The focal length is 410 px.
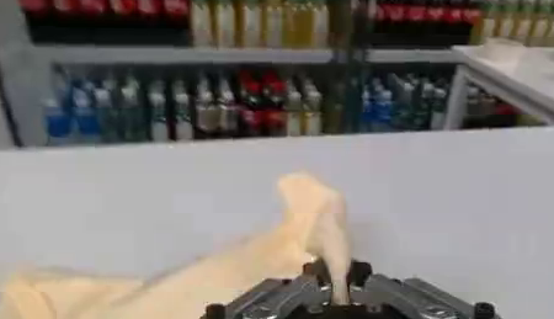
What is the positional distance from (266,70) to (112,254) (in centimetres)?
116.0

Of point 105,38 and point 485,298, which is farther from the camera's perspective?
point 105,38

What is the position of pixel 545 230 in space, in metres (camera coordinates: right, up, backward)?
(0.293, -0.078, -0.414)

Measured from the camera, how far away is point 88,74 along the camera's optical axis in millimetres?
1422

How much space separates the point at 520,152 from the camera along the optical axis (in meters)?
0.58

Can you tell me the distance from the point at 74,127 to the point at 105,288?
108.7 centimetres

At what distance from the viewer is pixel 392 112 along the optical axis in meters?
1.45

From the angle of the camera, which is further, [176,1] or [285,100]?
[285,100]

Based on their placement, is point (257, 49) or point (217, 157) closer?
point (217, 157)

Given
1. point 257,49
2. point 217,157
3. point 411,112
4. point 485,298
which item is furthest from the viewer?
point 411,112

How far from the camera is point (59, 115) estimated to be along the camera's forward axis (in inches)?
49.65

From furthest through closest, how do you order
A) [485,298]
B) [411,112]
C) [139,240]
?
[411,112] > [139,240] > [485,298]

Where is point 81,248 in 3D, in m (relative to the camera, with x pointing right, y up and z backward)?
(-0.172, -0.079, -0.374)

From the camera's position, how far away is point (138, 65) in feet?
4.72

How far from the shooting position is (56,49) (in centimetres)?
117.1

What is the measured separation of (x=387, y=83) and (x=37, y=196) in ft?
4.26

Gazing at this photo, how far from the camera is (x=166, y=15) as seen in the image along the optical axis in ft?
3.95

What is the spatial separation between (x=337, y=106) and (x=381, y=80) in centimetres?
27.2

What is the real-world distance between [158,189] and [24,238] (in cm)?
12.9

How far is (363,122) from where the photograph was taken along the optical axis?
4.742ft

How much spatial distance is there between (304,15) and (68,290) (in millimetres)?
1122

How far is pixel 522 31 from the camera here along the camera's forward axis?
4.624ft

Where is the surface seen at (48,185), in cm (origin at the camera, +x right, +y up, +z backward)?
(-24.4, -2.8, -45.7)
